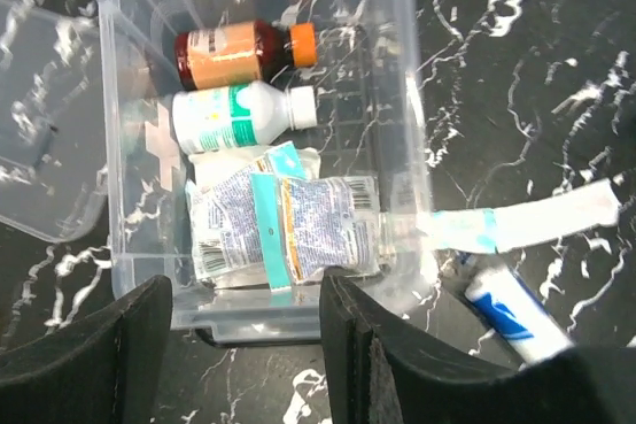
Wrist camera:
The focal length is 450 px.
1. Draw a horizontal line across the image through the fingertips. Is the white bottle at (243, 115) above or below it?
above
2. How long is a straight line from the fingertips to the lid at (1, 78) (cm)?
35.9 centimeters
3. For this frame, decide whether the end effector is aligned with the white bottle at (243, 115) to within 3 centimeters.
no
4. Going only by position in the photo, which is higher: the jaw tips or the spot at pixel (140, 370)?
the jaw tips
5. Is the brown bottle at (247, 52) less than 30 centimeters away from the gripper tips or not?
yes
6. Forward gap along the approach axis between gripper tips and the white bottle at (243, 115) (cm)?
17.6 centimeters
